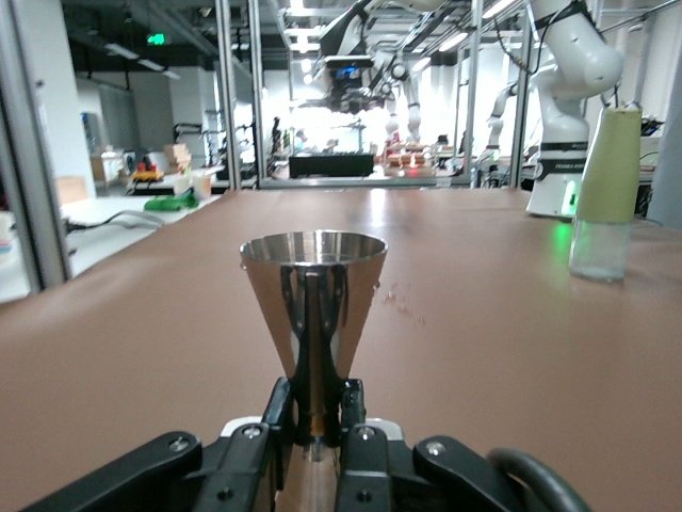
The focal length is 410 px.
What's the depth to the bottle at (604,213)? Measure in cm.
56.7 cm or so.

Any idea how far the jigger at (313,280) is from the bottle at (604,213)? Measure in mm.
My estimate is 588 mm.

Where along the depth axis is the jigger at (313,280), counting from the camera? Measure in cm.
Looks like 11.4 cm.

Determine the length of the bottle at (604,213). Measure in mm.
232 mm, roughly.

